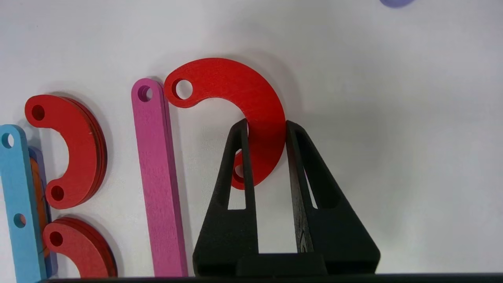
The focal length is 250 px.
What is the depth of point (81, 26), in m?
0.155
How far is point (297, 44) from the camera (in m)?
0.127
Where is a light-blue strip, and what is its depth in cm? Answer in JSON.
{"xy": [17, 204], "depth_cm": 15.7}
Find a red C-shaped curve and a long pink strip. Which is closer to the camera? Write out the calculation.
Red C-shaped curve: pixel (243, 84), depth ~ 12.0 cm
Long pink strip: pixel (157, 176), depth ~ 14.2 cm
Compare the depths: 12.0 < 14.2
Closer: red C-shaped curve
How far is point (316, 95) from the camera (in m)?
0.126
